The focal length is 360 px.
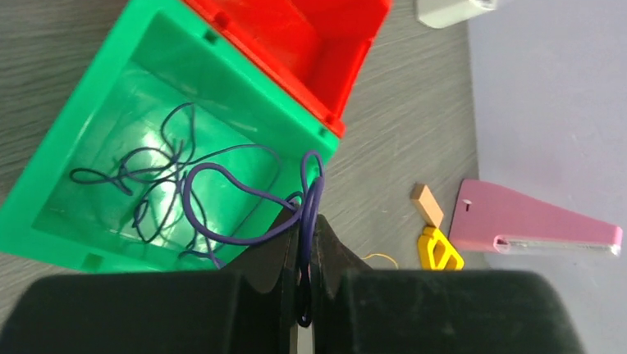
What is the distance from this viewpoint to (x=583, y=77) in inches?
20.00

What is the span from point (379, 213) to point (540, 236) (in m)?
0.25

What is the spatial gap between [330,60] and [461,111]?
1.047 ft

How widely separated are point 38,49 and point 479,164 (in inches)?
25.40

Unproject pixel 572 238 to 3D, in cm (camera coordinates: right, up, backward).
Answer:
(34.0, -8.1, -46.4)

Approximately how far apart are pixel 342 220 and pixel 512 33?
42.7 cm

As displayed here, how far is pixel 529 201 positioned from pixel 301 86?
17.49 inches

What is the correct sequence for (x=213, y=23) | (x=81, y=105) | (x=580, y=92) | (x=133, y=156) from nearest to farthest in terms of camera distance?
1. (x=81, y=105)
2. (x=213, y=23)
3. (x=133, y=156)
4. (x=580, y=92)

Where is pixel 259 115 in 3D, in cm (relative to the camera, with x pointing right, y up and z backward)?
(-3.3, 3.9, -22.0)

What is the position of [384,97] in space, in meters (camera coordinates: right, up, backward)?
(0.080, 0.091, -0.401)

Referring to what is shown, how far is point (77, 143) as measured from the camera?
0.432ft

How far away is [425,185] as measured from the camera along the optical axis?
1.516ft

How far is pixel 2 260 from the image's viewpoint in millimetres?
180

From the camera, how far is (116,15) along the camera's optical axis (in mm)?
206

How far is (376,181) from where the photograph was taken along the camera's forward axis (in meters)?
0.41

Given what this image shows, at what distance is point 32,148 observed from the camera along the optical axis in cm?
18.4

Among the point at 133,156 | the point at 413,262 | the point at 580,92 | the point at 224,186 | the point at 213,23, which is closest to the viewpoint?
the point at 213,23

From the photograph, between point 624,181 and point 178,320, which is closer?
point 178,320

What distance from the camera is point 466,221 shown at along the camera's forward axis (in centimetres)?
54.3

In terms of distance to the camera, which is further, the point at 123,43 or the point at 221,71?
the point at 221,71

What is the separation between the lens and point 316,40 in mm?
318

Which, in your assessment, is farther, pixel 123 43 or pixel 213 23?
pixel 213 23

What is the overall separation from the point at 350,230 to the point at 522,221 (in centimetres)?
28.4
